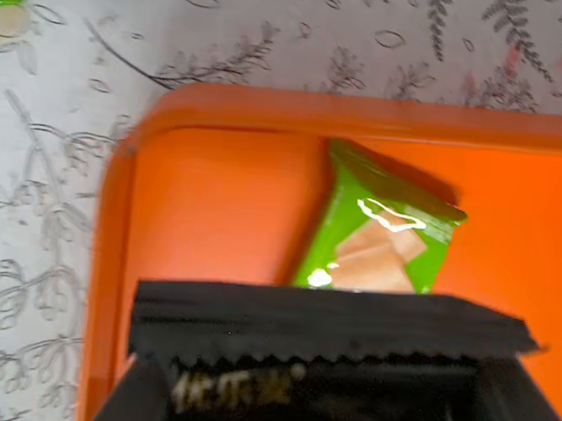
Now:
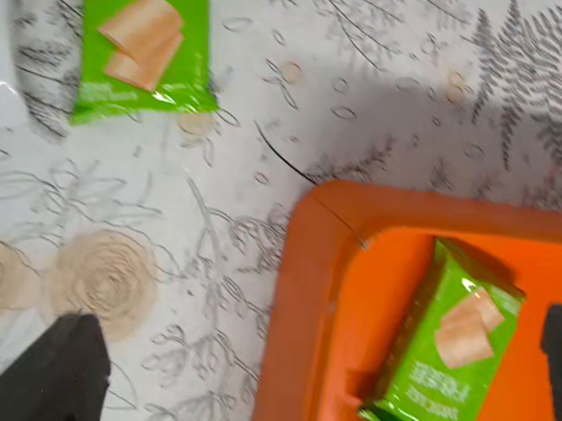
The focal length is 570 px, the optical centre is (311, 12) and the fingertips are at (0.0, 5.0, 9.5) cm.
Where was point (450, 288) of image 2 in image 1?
[343, 210]
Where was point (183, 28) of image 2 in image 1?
out of view
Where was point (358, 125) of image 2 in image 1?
[222, 14]
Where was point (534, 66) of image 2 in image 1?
out of view
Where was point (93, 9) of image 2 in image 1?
out of view
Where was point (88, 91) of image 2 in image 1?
out of view
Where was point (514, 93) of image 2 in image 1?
out of view
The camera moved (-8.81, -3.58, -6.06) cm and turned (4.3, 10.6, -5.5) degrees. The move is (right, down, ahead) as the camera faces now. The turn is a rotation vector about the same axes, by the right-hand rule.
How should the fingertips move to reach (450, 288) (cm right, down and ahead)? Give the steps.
In image 1: (343, 210)
Lens distortion: small
Without the rotation = (343, 210) rotated by (-4.3, -10.6, 5.5) degrees = (214, 259)
Shift in x = 214 - 450 = -236 px
Pixels from centre = 214 - 311 = -97 px
Depth = (focal length × move right - pixels from centre × move ahead) / shift = (570 × (-8.81) - (-97) × (-6.06)) / (-236) = (-5021.7 - 587.82) / (-236) = -5609.52 / (-236) = 23.8 cm
Right of the camera ≈ 5.8 cm
Down from the camera ≈ 10.8 cm
From the fingertips = (right, down, depth) - fingertips = (5.8, 10.8, 23.8) - (0.0, 5.0, 9.5) = (5.8, 5.8, 14.3) cm
Would the fingertips close on that exact spot? no
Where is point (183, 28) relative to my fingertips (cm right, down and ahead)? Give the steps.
In image 1: out of view, so can't triangulate
Depth by eye ≈ 21.4 cm
Right of the camera = (x - centre x) × depth / focal length = (183 - 311) × 21.4 / 570 = -4.8 cm
Down from the camera = (y - centre y) × depth / focal length = (28 - 12) × 21.4 / 570 = 0.6 cm
From the fingertips = (right, down, depth) - fingertips = (-4.8, 0.6, 21.4) - (0.0, 5.0, 9.5) = (-4.8, -4.4, 11.9) cm
Would the fingertips close on that exact spot? no
